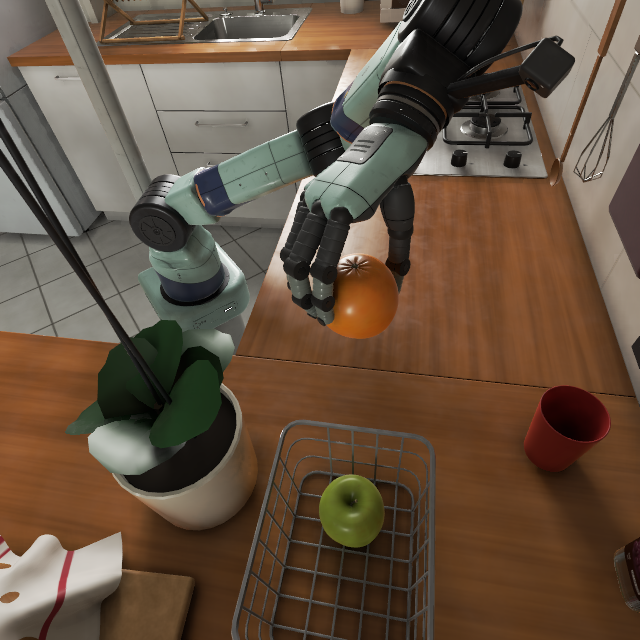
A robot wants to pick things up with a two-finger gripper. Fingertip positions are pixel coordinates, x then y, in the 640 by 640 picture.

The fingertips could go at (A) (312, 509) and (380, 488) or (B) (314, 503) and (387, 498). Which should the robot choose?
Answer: B

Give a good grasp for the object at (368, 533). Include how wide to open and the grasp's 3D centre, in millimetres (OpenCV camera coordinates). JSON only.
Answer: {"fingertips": [[312, 513], [391, 510]], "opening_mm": 90, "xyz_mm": [36, 221, 497]}

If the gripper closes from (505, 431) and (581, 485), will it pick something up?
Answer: No

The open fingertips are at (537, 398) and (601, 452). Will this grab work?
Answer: Yes

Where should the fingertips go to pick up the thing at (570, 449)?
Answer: [[529, 402], [604, 450]]

